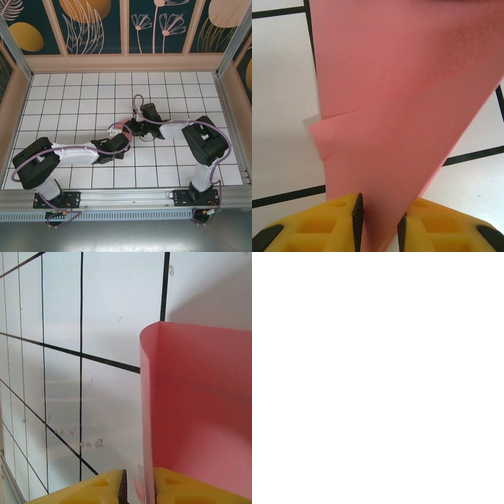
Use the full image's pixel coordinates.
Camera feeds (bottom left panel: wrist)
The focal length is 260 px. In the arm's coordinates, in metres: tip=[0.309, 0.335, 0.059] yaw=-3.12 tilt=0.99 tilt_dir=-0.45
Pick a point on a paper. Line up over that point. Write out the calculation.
Paper: at (235, 424)
Spot straight below the gripper: (214, 455)
Error right in the image ~ 0.010 m
Error up in the image ~ 0.016 m
Image right, in the arm's axes = (cos(yaw), sin(yaw)) = (cos(-3.12), sin(-3.12)) = (-1.000, -0.022)
Image up, in the arm's axes = (-sin(yaw), cos(yaw)) = (0.022, -1.000)
Move = error right * image right + error up * image up = 0.010 * (-1.000, -0.022) + 0.016 * (0.022, -1.000) = (-0.010, -0.016) m
Goal = tip + move = (0.309, 0.335) + (-0.010, -0.016) = (0.299, 0.319) m
Distance to move = sqrt((-0.010)**2 + (-0.016)**2) = 0.019 m
Lined up before moving (within 0.02 m)? 0.019 < 0.02, so yes
